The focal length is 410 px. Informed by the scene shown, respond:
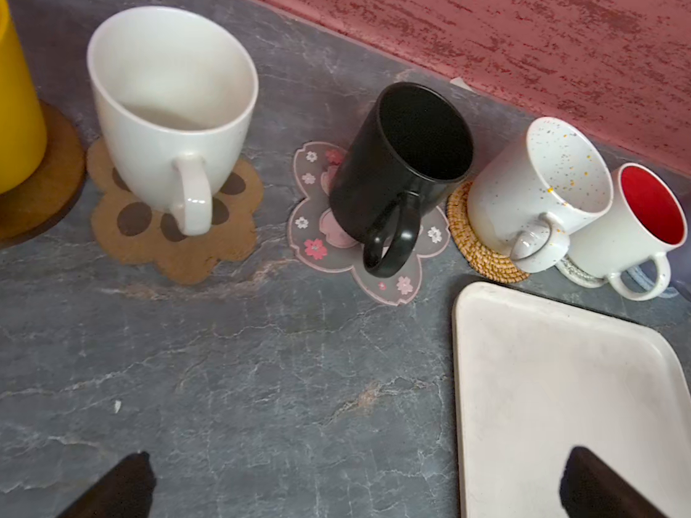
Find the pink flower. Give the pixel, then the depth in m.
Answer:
[314, 247], 0.329 m

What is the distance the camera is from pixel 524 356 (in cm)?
36.3

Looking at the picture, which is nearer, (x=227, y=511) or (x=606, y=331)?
(x=227, y=511)

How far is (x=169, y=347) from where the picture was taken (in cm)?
26.8

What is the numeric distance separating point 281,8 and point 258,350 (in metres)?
0.363

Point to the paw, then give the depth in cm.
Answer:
(166, 253), 28.2 cm

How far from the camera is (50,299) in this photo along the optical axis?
0.834 ft

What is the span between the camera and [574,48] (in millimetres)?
474

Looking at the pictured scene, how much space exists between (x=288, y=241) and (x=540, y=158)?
0.809ft

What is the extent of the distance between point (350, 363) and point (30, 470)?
0.187 m

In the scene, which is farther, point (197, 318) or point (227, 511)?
point (197, 318)

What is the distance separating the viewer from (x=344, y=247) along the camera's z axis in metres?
0.340

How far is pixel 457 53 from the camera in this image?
492 mm

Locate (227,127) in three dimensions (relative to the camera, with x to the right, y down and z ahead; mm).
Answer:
(-60, -64, 214)

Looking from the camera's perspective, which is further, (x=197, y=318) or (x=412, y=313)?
(x=412, y=313)

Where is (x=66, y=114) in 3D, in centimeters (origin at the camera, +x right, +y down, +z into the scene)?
(-20.0, -9.8, 30.0)

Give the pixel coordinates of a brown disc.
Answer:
[39, 202]

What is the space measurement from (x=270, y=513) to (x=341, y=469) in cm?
4.9

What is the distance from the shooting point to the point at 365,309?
32.8 centimetres

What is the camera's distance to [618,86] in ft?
1.693
